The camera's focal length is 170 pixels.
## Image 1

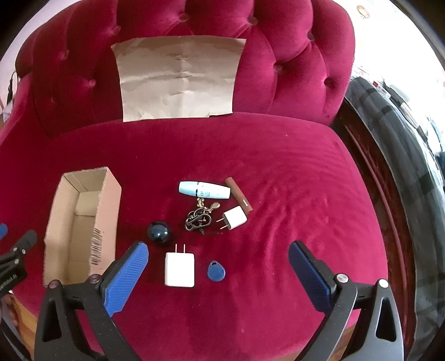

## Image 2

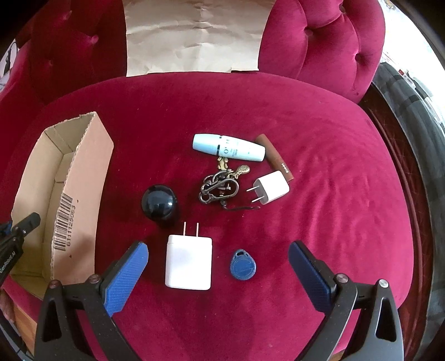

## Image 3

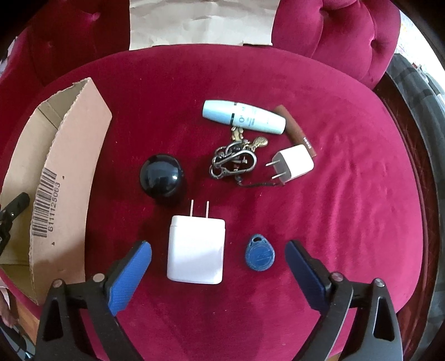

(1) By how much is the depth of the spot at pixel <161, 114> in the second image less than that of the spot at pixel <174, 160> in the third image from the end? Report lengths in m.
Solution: 0.100 m
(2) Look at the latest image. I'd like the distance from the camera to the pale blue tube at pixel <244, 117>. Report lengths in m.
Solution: 0.160 m
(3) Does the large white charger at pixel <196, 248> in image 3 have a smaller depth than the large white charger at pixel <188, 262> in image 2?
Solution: yes
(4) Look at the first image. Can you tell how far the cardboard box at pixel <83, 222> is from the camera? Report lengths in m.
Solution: 0.252 m
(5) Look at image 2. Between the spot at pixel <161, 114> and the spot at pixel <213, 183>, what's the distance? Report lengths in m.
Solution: 0.150 m
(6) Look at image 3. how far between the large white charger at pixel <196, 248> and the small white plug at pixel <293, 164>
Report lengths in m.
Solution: 0.111 m
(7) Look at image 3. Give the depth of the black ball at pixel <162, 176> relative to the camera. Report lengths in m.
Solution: 0.123 m
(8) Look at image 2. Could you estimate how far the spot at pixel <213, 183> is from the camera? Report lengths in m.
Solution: 0.194 m
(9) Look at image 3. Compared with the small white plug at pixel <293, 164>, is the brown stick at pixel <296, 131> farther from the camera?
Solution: yes
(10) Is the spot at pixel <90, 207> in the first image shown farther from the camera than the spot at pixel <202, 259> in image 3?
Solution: yes
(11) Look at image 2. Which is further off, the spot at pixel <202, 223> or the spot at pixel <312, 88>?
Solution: the spot at pixel <312, 88>
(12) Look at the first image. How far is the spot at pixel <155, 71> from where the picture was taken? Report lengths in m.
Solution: 0.328 m
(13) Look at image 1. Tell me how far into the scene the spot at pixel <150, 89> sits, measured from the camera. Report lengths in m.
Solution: 0.365 m
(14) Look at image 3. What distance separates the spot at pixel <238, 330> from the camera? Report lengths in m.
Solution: 0.123 m
